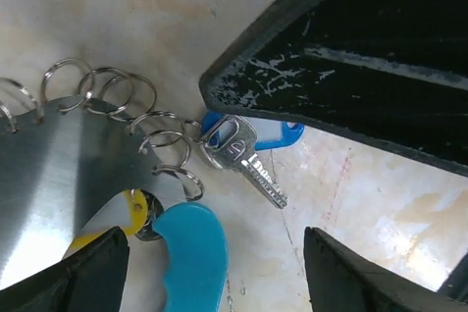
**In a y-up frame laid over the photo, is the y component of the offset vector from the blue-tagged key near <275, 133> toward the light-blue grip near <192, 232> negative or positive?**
Negative.

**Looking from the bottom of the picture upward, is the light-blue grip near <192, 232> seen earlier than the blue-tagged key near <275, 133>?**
Yes.

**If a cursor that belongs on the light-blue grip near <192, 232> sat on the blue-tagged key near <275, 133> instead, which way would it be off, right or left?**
Right.

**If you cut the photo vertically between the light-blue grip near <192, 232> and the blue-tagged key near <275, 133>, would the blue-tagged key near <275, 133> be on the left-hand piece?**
No.

